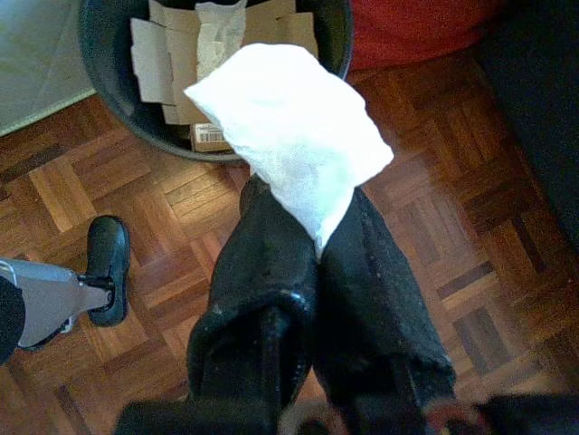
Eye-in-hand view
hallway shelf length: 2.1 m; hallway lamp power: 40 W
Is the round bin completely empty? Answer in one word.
No
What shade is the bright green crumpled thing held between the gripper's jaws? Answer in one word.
White
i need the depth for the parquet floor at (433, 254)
about 70.3 cm
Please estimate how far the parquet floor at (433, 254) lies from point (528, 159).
about 25.5 cm
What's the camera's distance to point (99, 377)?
about 66.9 cm
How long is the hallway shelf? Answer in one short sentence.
The hallway shelf is 2.1 m long.
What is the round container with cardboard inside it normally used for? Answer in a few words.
Holding rubbish
